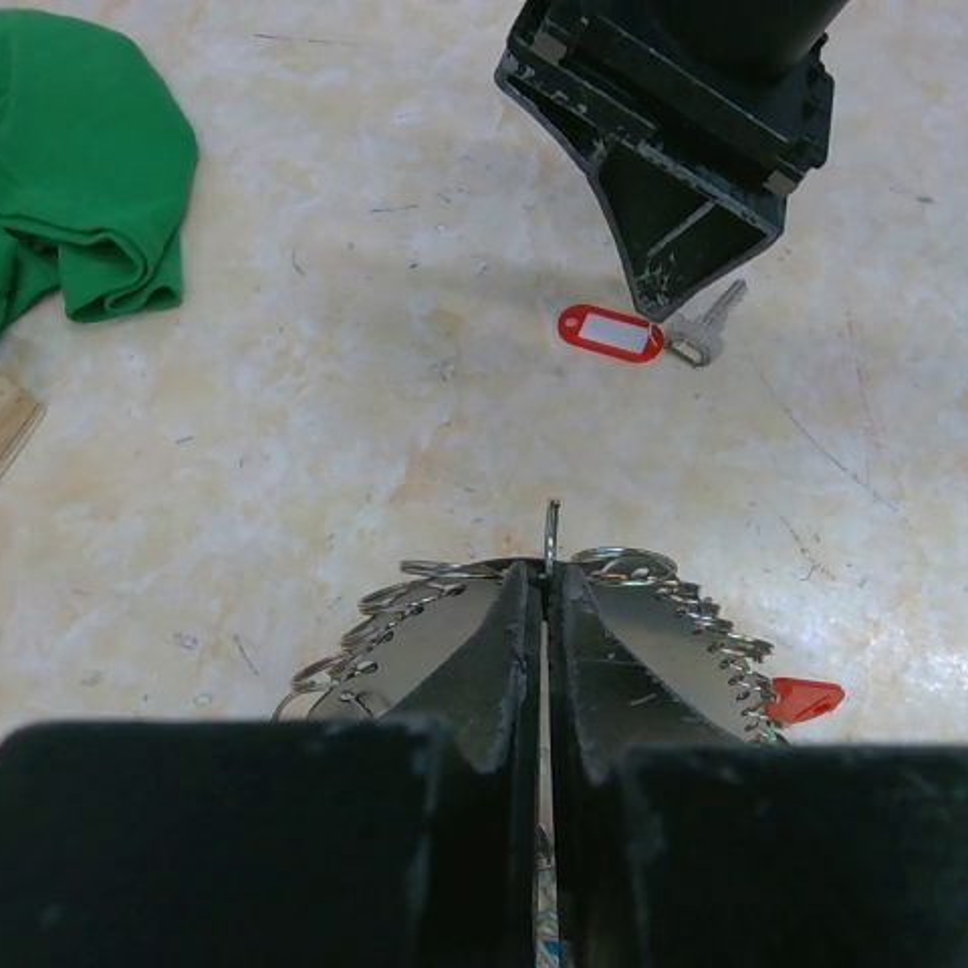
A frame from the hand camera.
the red-tagged key seen at (805, 700) horizontal offset from tool tip (centimeters):
9 to the right
jaw tip to the red tag seen at (589, 327) distance (centimeters):
23
the green cloth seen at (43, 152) sideways distance from gripper (centimeters):
25 to the left
axial distance tip to the red-tagged key seen at (805, 700) (centimeters):
4
